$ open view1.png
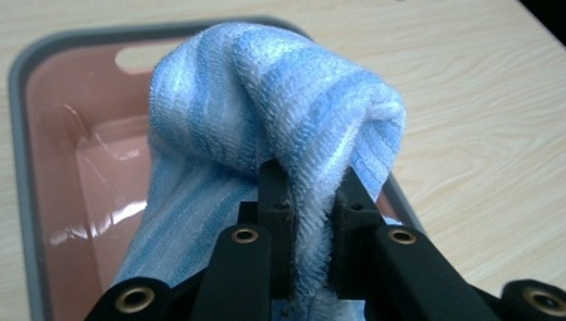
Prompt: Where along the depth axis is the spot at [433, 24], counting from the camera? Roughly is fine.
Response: 47 centimeters

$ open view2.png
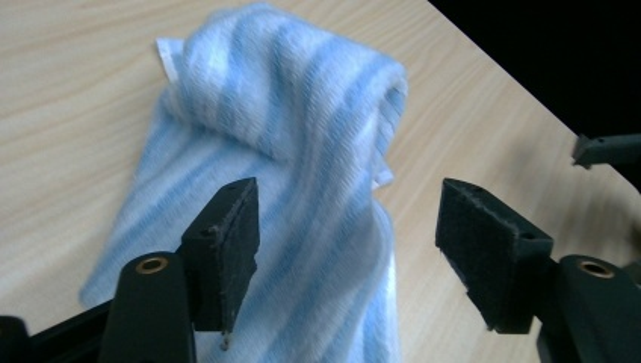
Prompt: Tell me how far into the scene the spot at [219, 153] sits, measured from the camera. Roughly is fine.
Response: 16 centimeters

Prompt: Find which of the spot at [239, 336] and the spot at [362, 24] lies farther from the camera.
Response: the spot at [362, 24]

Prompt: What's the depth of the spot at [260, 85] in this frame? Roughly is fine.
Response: 14 centimeters

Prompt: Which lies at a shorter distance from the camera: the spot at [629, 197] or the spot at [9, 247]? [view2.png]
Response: the spot at [9, 247]

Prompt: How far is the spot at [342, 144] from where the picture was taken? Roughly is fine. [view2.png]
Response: 12 centimeters

